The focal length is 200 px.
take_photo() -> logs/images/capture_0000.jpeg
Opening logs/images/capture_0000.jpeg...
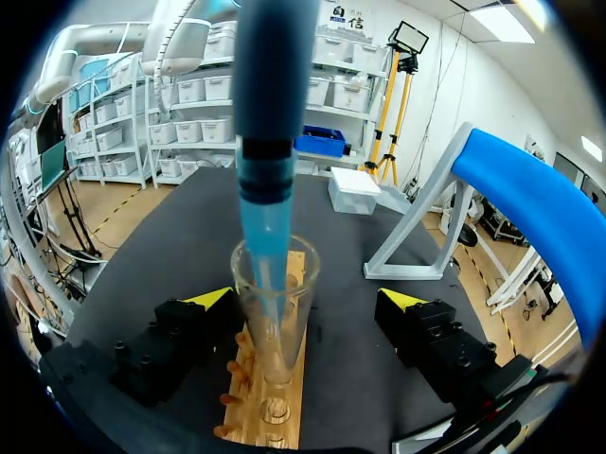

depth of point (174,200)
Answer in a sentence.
From where the picture was taken, point (174,200) is about 0.4 m away.
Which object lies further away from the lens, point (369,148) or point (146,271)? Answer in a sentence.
For point (369,148) versus point (146,271), the deeper object is point (369,148).
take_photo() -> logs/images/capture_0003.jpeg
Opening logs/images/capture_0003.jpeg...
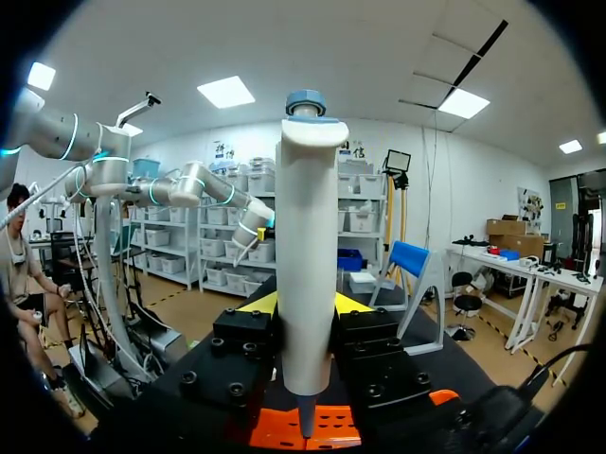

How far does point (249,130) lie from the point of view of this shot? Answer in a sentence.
The estimated depth of point (249,130) from the camera is 2.9 m.
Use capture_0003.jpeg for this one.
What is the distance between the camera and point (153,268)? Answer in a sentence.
The camera's distance to point (153,268) comes out to 2.6 m.
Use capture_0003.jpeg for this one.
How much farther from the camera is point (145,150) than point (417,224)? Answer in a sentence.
Point (145,150) is more remote from the camera than point (417,224) by 0.6 m.
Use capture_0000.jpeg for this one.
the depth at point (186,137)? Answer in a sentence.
The distance from the camera to point (186,137) is 1.6 m.
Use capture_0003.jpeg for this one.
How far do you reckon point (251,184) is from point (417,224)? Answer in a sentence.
A straight line from point (251,184) to point (417,224) would be 2.3 m long.
